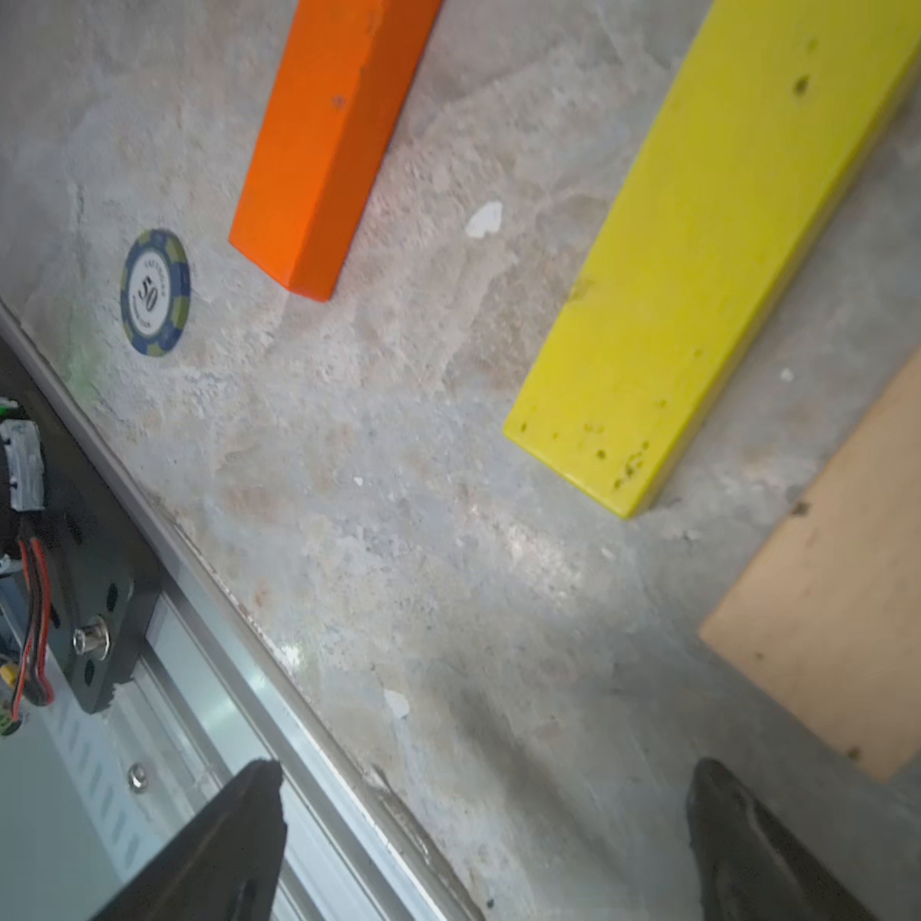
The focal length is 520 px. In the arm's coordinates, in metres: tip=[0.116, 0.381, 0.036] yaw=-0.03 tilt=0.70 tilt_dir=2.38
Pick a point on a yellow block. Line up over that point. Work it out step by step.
Yellow block: pixel (797, 74)
Going straight down, the gripper lands at: (537, 732)
Gap right in the picture ≈ 0.048 m
Gap up in the picture ≈ 0.105 m
Picture right, in the arm's axes = (cos(yaw), sin(yaw)) = (cos(-0.03), sin(-0.03)) = (1.000, -0.030)
Picture up, in the arm's axes = (-sin(yaw), cos(yaw)) = (0.030, 1.000)
Move = gap right × picture right + gap up × picture up = 0.048 × (1.000, -0.030) + 0.105 × (0.030, 1.000) = (0.051, 0.104) m
New position = tip + move = (0.116, 0.381) + (0.051, 0.104) = (0.167, 0.485) m
Distance to move = √(0.051² + 0.104²) = 0.116 m
Already lined up (within 0.02 m)? 0.116 ≥ 0.02, so no
